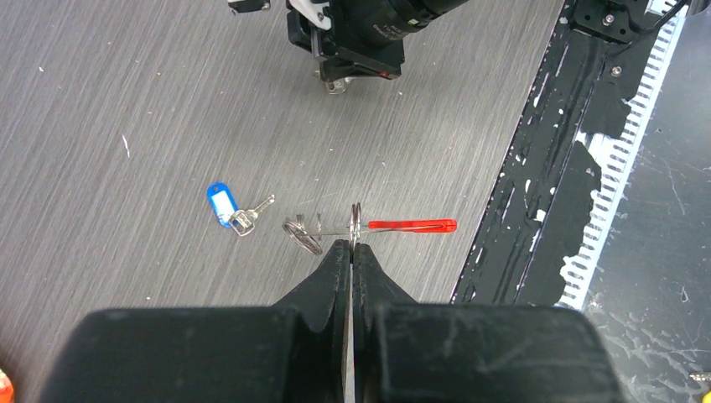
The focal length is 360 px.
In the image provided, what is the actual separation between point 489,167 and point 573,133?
98 millimetres

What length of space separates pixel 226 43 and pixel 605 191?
1.418 ft

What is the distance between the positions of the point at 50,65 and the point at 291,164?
0.915 feet

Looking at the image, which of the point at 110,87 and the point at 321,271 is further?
the point at 110,87

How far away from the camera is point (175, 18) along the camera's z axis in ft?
1.269

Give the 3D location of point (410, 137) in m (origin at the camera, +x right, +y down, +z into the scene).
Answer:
(0.058, -0.070, 0.381)

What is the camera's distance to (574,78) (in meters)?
0.387

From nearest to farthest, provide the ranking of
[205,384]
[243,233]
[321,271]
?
[205,384], [321,271], [243,233]

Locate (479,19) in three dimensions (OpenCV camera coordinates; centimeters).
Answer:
(13.5, -20.0, 39.1)

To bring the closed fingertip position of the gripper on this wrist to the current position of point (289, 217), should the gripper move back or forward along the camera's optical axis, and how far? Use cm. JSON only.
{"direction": "forward", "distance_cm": 22.5}

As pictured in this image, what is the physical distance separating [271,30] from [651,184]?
1.434 feet

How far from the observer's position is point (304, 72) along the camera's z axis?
385mm

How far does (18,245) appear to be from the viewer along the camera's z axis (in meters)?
0.369

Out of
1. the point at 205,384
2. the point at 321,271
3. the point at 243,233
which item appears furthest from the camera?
the point at 243,233

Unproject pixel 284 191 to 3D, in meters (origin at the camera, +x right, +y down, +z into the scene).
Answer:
(-0.073, -0.012, 0.376)

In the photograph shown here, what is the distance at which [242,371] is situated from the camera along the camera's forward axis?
0.031 meters

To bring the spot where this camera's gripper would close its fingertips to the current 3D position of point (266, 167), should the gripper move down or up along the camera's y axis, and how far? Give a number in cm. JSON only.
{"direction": "up", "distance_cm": 5.6}

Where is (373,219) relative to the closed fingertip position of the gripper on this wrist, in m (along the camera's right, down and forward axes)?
(0.021, -0.002, 0.226)

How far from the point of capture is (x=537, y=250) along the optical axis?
37.4cm

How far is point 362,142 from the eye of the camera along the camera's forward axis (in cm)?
38.0

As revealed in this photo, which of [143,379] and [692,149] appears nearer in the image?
[143,379]

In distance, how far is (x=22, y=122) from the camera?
0.377 metres

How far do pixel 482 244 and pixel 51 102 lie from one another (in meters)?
0.477

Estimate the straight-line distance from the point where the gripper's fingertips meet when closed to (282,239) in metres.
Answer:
0.235

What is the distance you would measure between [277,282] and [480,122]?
0.270m

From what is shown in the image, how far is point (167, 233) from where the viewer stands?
37.2cm
